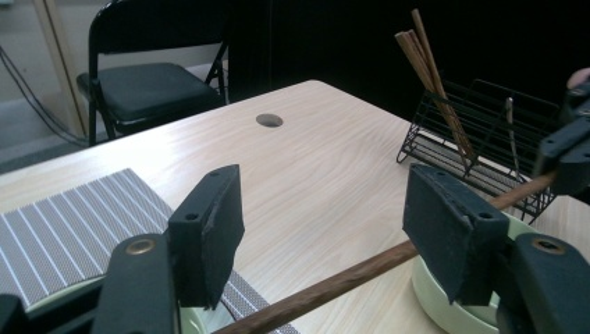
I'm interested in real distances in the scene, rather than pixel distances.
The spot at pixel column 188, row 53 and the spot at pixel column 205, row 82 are 582 millimetres apart.
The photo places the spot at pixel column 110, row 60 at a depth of 1257 millimetres.
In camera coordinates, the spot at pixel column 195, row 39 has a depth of 965 millimetres.
